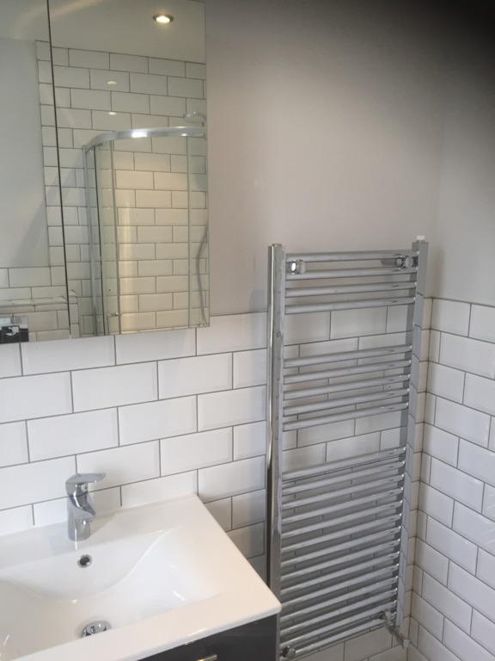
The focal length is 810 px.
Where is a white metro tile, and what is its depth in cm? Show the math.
Location: (68, 355)
Opposite edges: (22, 359), (113, 350)
Span in pixels = √((113 − 22)² + (359 − 350)²) = 91 px
Real span ≈ 21.6 cm
Distance from the camera = focal length × real span ÷ span in pixels = 810 × 21.6 ÷ 91 = 192.3 cm
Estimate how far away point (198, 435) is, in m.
2.109
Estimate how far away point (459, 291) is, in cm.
231.0
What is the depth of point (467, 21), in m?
2.221
